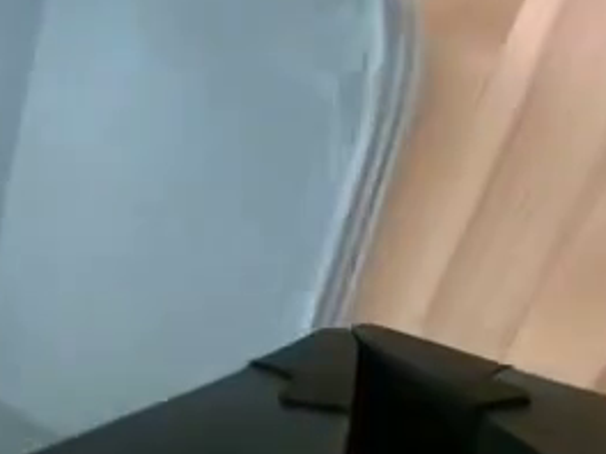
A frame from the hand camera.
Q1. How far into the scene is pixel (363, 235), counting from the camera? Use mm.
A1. 271 mm

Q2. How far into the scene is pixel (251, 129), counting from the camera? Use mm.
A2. 281 mm

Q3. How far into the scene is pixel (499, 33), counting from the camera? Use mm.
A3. 245 mm

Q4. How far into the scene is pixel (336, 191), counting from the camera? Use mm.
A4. 274 mm

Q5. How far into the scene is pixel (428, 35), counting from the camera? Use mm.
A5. 252 mm

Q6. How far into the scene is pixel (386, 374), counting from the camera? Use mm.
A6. 82 mm

